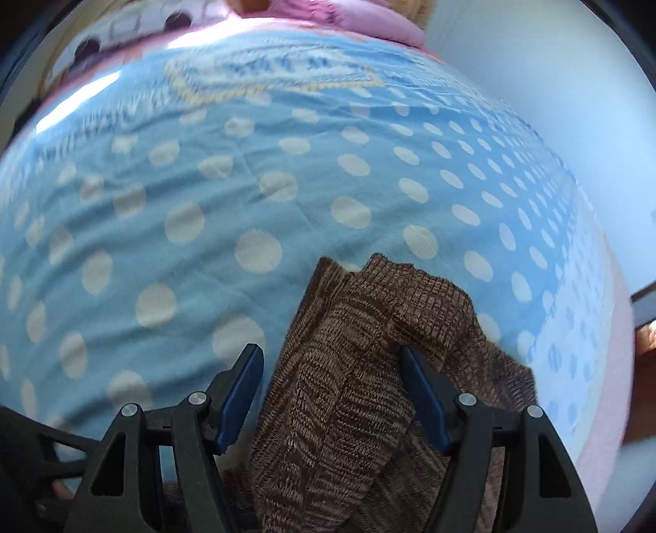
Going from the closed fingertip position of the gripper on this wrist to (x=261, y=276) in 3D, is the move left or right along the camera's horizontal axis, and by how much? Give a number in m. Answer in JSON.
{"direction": "left", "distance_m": 0.040}

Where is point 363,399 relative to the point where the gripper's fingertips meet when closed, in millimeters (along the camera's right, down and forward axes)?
(13, 17, -26)

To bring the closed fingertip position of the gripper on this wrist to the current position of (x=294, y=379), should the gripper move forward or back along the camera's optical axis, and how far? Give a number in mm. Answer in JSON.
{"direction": "back", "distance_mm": 24}

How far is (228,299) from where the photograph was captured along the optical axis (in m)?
0.13

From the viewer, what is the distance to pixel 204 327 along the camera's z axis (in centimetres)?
11.5

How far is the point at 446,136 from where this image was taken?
260 mm

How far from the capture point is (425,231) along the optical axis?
7.02 inches

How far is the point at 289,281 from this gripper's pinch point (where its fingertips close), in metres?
0.04

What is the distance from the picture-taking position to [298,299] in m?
0.14

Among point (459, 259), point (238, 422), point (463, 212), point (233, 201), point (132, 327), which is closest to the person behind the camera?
point (238, 422)

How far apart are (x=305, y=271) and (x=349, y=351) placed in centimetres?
5.5

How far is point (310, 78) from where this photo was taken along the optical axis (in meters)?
0.24

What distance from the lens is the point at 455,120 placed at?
0.975ft

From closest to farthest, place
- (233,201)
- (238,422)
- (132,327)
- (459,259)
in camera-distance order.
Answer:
1. (238,422)
2. (132,327)
3. (233,201)
4. (459,259)

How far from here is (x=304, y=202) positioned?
0.16 meters

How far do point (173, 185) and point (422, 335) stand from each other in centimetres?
18.5

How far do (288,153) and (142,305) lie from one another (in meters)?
0.15

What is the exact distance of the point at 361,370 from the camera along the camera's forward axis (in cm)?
10.8

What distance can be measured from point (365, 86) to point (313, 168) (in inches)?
8.21

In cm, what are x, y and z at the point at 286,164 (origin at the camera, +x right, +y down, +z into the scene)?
(-3.3, -8.7, 17.2)

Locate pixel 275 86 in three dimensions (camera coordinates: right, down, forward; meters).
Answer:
(-0.064, -0.221, 0.218)

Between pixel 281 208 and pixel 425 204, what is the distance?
0.382 ft

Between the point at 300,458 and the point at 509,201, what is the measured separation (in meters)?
0.33

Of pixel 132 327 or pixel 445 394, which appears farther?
pixel 132 327

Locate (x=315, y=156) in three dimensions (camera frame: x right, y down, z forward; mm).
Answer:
(-12, -99, 183)

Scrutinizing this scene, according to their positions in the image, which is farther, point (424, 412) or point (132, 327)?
point (132, 327)

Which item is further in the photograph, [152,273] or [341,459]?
[152,273]
